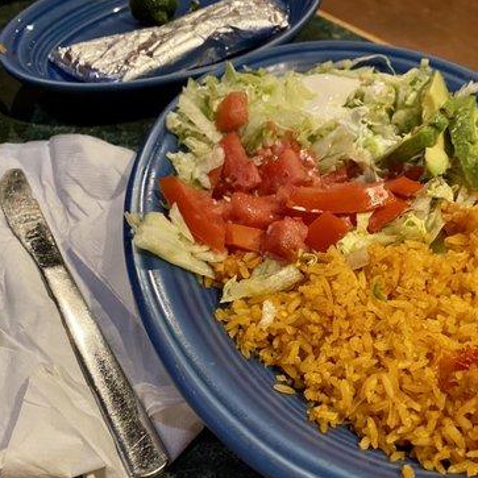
**At what distance from the camera does the shredded lettuce at (171,241) appear in cm? A rough figure will do.**
53

**How far does the camera sit from the diced tomato at (339,198) in cm? A rough figure will do.**
55

**I'd like to know the distance between the diced tomato at (339,198) and the shredded lettuce at (171,241). I need it in cm. A rough figure will do.**
10

**How far away from the viewer does the metal knife at (83,333) sit in cm? A rough figure will do.**
52

**So how far away from us is the avocado slice at (411,145) in this picture in cm? A rough figure will do.**
58

**Find the depth of the yellow rice at (447,323). I need it in cm. A rough figure will do.**
49

